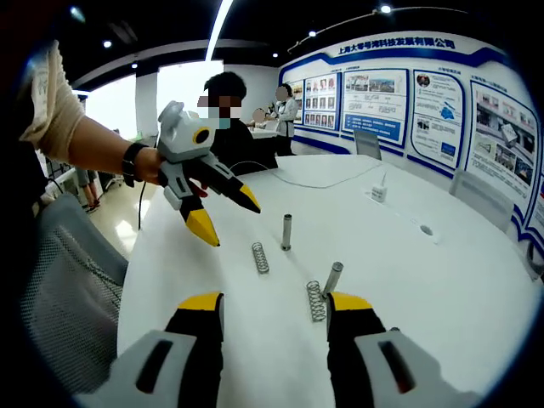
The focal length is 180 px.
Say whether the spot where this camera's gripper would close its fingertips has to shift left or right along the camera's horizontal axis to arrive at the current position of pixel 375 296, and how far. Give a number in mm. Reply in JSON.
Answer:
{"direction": "right", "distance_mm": 126}

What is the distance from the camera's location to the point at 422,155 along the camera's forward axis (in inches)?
56.81

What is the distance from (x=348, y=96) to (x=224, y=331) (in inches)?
118.44

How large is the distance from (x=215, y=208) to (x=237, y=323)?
0.889 ft

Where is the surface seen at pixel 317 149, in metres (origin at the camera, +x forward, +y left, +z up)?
(3.252, -0.816, 1.179)

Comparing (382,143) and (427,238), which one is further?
(382,143)

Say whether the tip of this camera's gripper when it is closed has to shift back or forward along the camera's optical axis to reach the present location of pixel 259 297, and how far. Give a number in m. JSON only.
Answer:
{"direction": "forward", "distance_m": 0.069}

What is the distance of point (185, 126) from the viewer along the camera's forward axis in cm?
18.2

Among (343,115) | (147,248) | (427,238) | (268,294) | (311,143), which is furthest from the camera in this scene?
(311,143)

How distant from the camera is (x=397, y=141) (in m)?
1.71

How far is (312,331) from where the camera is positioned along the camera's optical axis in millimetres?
154

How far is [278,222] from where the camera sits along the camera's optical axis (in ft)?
1.12

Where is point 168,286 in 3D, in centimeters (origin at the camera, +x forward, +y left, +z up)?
(19.3, 14.2, -10.2)

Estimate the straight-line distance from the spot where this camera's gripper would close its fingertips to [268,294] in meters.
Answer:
0.09

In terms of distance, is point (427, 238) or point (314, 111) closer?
point (427, 238)

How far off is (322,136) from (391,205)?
9.783ft

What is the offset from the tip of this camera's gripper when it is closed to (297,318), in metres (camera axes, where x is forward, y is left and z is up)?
(0.045, -0.021, -0.057)

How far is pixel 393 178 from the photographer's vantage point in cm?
65.2

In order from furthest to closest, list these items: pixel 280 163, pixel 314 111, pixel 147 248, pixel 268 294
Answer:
pixel 314 111, pixel 280 163, pixel 147 248, pixel 268 294

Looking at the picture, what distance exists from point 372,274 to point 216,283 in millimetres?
217

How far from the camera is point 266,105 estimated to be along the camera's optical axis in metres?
4.03

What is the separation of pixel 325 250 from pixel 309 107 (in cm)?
358.6

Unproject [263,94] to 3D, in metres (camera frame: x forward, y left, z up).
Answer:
(3.876, 0.308, 2.940)

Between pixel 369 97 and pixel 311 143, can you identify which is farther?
pixel 311 143

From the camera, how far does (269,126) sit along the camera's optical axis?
2471 mm

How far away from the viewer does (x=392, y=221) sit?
347mm

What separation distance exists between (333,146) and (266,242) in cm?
296.5
